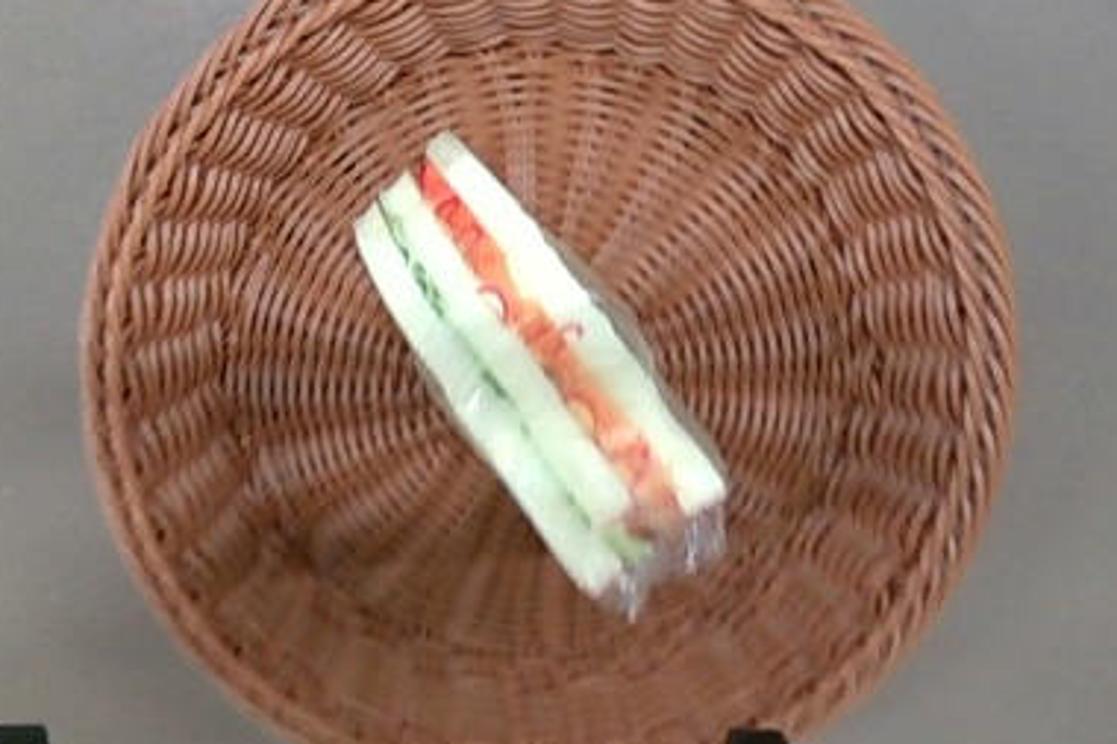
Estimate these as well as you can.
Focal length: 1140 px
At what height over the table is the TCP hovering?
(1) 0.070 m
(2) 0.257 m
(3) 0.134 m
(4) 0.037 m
2
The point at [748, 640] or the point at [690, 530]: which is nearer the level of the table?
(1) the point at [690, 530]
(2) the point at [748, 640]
2
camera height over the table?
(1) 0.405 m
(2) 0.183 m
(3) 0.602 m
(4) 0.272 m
1
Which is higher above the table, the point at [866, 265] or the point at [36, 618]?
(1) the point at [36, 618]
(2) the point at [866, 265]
2
